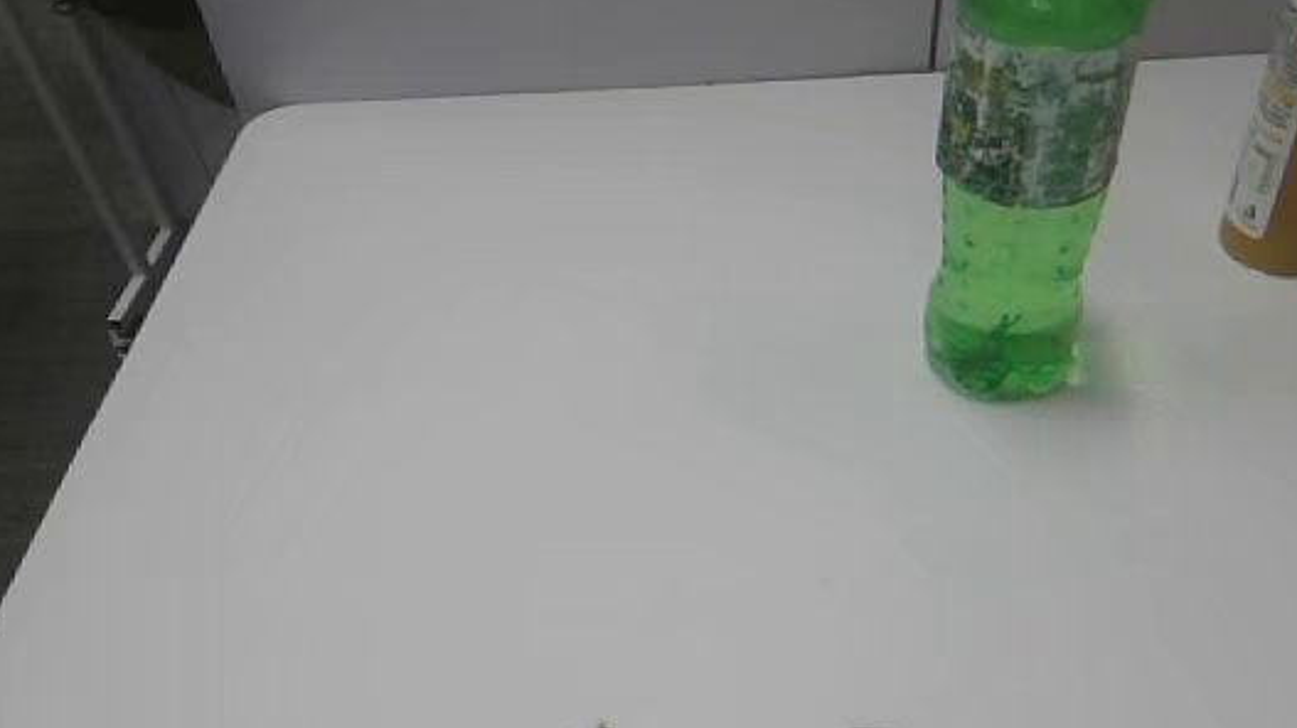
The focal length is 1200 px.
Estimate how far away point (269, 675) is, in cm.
39.4
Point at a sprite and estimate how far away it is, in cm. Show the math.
Location: (1017, 195)
Endpoints: (937, 156), (1108, 180)
Apparent size = sqrt((1108 - 937)^2 + (180 - 156)^2) = 173 px
Physical size: about 5.7 cm
Distance = focal length * physical size / apparent size = 1200 * 5.7 / 173 = 39.5 cm
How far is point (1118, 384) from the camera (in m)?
0.482
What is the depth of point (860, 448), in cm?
46.1
